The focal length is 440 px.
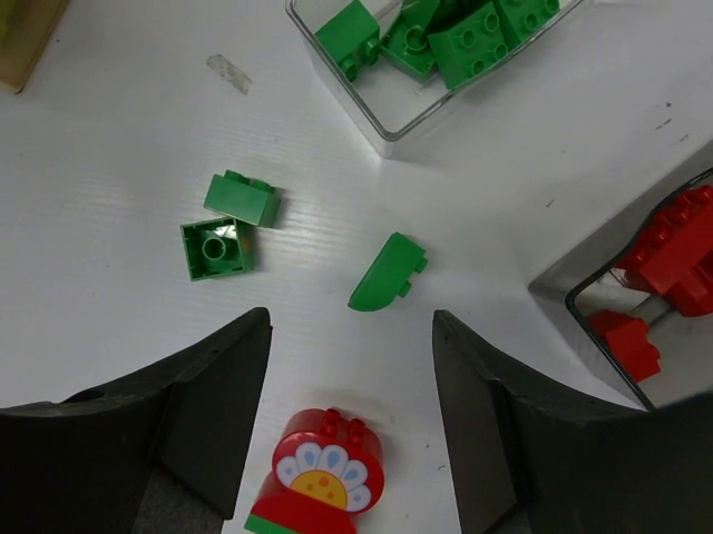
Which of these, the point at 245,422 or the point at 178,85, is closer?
the point at 245,422

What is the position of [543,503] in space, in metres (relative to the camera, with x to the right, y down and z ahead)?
(0.025, 0.034, 0.061)

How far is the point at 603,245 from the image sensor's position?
8.99 inches

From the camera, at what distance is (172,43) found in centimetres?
25.7

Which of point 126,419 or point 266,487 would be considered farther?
point 266,487

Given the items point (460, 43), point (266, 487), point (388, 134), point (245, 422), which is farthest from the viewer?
point (266, 487)

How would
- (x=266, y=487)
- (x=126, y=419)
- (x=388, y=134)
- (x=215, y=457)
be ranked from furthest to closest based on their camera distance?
(x=266, y=487)
(x=388, y=134)
(x=215, y=457)
(x=126, y=419)

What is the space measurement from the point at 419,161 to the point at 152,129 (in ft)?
0.528

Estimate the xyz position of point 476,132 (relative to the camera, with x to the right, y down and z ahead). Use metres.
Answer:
(0.065, -0.077, 0.257)

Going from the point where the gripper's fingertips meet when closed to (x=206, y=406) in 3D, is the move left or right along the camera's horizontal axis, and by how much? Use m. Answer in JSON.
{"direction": "left", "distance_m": 0.028}

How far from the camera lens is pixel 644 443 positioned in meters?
0.040

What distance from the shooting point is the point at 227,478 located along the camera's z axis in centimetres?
10.7

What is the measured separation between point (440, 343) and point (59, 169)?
259 mm

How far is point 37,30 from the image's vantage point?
0.254m

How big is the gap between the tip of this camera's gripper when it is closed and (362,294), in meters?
0.083

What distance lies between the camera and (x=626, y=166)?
25.7 centimetres

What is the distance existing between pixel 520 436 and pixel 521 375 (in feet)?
0.090

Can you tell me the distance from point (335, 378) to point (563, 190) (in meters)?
0.177

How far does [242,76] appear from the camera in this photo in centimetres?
25.7

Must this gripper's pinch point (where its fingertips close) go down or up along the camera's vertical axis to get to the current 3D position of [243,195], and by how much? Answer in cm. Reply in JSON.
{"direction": "up", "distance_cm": 5.5}

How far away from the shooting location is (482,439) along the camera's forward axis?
3.28 inches

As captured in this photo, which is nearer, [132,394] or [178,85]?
[132,394]

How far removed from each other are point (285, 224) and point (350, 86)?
97mm

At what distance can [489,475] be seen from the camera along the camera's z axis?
0.259 ft

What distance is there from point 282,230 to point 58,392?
6.80 inches

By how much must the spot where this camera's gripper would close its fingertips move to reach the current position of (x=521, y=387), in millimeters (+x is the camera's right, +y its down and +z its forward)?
(35, 4, -68)

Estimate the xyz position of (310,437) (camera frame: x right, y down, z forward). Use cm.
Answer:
(-3.0, 9.4, 23.6)
